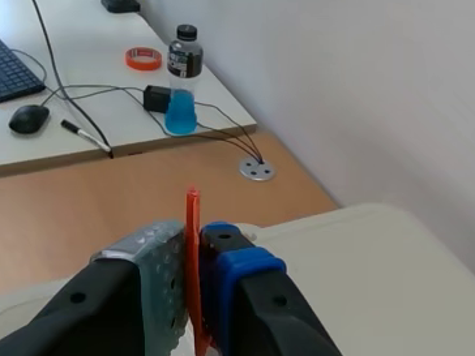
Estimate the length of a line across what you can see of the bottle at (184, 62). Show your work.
Real size ≈ 22.7 cm
Edges: (183, 133), (186, 25)
Apparent size = √((186 - 183)² + (133 - 25)²) = 108 px
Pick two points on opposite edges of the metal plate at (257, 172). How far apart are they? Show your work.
Real size ≈ 7.6 cm
Edges: (239, 166), (275, 173)
Apparent size = √((275 - 239)² + (173 - 166)²) = 37 px
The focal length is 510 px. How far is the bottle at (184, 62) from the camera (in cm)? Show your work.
Depth = focal length · real size / apparent size = 510 · 22.7 / 108 = 107.2 cm
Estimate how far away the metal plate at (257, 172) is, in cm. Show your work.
Depth = focal length · real size / apparent size = 510 · 7.6 / 37 = 104.8 cm
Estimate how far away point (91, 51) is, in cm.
132.8
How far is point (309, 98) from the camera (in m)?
1.02
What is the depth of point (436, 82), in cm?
74.8
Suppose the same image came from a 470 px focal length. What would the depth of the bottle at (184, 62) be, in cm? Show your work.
Depth = focal length · real size / apparent size = 470 · 22.7 / 108 = 98.8 cm
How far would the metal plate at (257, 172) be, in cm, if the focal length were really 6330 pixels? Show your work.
Depth = focal length · real size / apparent size = 6330 · 7.6 / 37 = 1300.2 cm
